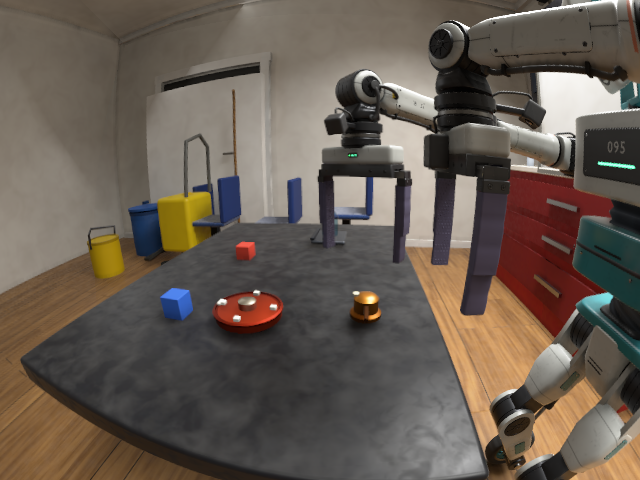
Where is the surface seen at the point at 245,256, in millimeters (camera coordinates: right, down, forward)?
(-235, 52, 887)

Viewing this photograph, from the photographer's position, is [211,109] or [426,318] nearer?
[426,318]

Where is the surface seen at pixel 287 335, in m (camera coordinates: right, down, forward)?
(-0.059, 0.173, 0.501)

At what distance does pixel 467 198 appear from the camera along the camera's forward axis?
11.125 feet

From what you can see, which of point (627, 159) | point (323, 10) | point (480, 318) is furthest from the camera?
point (323, 10)

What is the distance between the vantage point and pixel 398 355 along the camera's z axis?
435mm

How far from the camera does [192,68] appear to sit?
3.31m

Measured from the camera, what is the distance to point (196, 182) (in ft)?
11.67

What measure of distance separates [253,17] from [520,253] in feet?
14.02

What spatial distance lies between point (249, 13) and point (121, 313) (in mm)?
4219

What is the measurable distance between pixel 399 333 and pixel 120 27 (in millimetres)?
5466

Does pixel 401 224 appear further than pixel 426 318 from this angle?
No

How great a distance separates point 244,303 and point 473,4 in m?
4.52

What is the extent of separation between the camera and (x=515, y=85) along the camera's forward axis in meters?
2.85

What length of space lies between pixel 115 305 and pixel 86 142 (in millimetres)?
4394

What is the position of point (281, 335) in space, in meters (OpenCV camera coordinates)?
(-0.070, 0.173, 0.501)

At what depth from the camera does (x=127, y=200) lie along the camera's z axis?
13.514ft

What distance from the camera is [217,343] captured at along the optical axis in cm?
46.8

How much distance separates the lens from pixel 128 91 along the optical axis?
3.59 m

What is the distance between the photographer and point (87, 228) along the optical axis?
11.272 ft

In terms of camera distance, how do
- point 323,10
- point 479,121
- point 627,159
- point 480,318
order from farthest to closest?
point 323,10, point 480,318, point 627,159, point 479,121

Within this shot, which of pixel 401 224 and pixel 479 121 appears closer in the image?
pixel 479 121

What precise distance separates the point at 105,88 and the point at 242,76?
2.63 m
